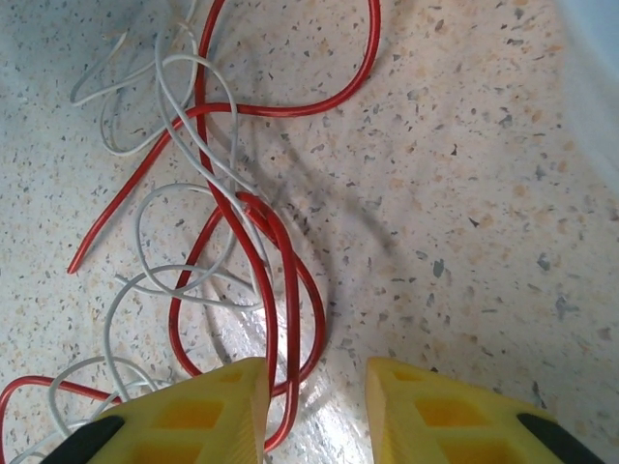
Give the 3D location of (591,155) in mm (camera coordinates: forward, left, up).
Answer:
(95, -71, 21)

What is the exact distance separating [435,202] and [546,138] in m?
0.03

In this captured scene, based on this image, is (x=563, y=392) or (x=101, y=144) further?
(x=101, y=144)

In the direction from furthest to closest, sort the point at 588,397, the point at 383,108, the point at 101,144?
the point at 101,144
the point at 383,108
the point at 588,397

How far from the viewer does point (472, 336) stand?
103mm

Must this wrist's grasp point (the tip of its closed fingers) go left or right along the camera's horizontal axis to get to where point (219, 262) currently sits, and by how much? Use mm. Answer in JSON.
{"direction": "left", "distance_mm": 34}

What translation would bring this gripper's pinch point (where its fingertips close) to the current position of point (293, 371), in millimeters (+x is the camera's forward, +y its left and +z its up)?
(19, 7, -6)

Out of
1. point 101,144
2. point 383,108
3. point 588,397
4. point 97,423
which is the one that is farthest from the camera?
point 101,144

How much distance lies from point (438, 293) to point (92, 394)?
0.14m

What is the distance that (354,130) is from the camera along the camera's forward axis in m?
0.12

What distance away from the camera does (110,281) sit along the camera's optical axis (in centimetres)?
15.9

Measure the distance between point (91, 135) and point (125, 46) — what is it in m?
0.04

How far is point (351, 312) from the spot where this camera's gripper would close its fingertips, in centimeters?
2.9

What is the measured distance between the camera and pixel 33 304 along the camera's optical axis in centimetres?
17.9

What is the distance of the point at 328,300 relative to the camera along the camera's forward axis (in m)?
0.12

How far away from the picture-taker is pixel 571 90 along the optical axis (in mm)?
98

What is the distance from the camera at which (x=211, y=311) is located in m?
0.14

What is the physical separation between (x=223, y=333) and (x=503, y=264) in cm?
9.3

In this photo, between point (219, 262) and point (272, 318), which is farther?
point (219, 262)

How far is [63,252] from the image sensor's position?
0.17 metres

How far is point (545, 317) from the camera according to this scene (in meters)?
0.10

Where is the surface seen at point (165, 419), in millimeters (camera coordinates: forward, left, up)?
(67, 26, -33)

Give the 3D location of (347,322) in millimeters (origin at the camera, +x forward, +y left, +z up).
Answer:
(117, -11, -27)

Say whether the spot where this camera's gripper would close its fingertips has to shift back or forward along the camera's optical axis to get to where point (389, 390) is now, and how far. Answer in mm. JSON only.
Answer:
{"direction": "back", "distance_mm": 21}

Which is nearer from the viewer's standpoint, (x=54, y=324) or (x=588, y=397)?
(x=588, y=397)

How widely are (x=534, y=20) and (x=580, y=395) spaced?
99mm
